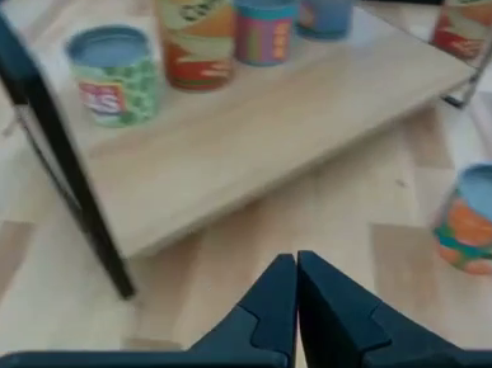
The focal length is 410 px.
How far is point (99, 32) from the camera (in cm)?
33.1
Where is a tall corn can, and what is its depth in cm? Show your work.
Position in the image: (193, 23)
Edge pixels: (158, 28), (234, 28)
Apparent size = 234 - 158 = 76 px
Real size: about 6.3 cm
Depth = focal length * real size / apparent size = 410 * 6.3 / 76 = 34.0 cm
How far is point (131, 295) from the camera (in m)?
0.284
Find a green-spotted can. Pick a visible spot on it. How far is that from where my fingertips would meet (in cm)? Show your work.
Where the fingertips would meet: pixel (293, 270), depth: about 11.0 cm
Green-spotted can: pixel (111, 76), depth: about 30.3 cm
Ahead = object depth - fingertip depth = 30.3 - 11.0 = 19.3 cm
Right of the fingertips: about -11.7 cm
Down from the fingertips: about -10.9 cm
Straight-line distance = sqrt(ahead^2 + right^2 + down^2) = sqrt(19.3^2 + (-11.7)^2 + (-10.9)^2) = 25.1 cm
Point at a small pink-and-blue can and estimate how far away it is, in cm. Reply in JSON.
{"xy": [265, 23], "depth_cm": 37.7}
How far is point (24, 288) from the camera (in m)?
0.290
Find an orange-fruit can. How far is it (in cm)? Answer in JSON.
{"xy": [490, 217], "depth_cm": 27.8}
